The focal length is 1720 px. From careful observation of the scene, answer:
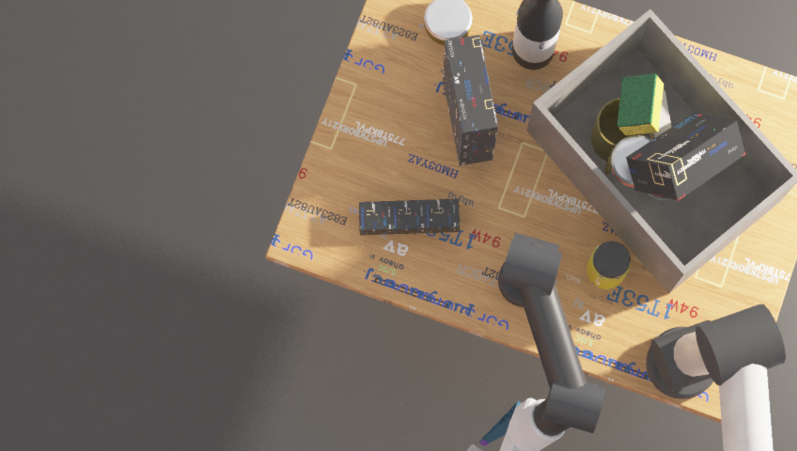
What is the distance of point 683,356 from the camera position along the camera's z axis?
2725 mm

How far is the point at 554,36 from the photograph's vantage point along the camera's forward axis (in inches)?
115.15

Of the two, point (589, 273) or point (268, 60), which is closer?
point (589, 273)

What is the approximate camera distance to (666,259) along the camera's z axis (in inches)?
111.66

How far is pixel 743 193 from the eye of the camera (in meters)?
3.01

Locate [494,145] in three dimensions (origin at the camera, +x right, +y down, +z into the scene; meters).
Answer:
(0.164, -0.137, 2.936)

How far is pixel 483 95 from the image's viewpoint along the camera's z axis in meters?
2.84

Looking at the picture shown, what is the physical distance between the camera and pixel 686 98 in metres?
3.03

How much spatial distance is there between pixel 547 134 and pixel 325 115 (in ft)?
1.32

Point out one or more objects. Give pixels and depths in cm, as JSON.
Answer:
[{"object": "box", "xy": [469, 100], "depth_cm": 283.9}, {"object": "can", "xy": [447, 20], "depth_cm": 305.4}]

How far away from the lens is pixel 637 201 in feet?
9.87

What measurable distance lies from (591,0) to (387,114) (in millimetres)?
999

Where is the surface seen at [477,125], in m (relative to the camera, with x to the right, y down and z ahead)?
(0.131, -0.165, 2.829)

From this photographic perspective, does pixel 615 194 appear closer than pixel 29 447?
Yes

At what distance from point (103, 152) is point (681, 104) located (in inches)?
54.62

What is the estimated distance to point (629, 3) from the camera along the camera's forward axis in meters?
3.88

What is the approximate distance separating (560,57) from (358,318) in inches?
35.60

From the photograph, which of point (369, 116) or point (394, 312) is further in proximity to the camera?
point (394, 312)
